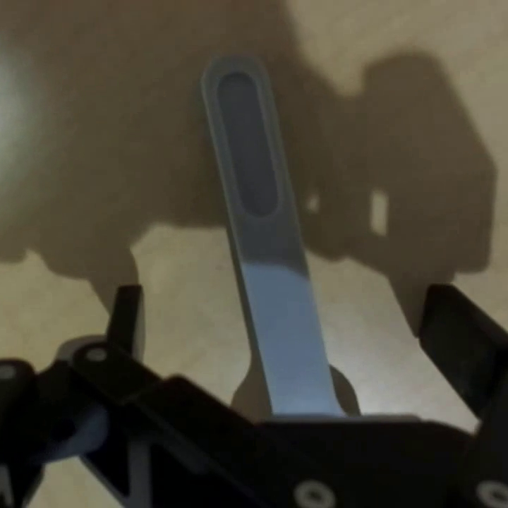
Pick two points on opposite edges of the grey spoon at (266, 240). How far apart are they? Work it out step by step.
Actual size ~ 2.1 cm
Endpoints: (231, 248), (300, 233)
Size in the image = sqrt((300 - 231)**2 + (248 - 233)**2) = 71 px
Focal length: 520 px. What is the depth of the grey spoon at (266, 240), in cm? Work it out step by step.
Depth = focal length * actual size / size in the image = 520 * 2.1 / 71 = 15.4 cm
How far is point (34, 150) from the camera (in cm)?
15.9
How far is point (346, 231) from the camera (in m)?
0.162
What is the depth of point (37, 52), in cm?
15.3
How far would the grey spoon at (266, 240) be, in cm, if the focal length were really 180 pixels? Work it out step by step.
Depth = focal length * actual size / size in the image = 180 * 2.1 / 71 = 5.3 cm
